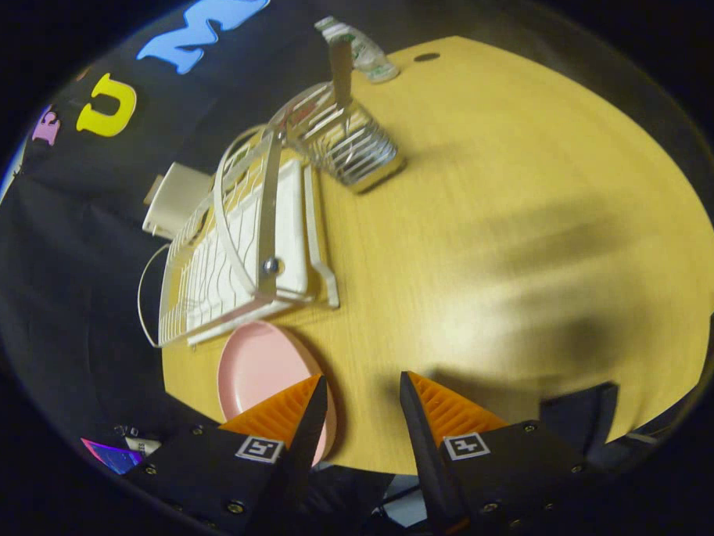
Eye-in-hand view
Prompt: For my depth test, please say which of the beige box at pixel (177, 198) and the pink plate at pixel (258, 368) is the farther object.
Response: the beige box

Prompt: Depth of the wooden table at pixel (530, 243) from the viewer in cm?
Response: 15.3 centimetres

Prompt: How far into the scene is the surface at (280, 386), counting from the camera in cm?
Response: 24.3 centimetres

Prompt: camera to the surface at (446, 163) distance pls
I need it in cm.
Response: 21.3 centimetres

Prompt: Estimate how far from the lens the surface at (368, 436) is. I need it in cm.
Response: 18.2 centimetres

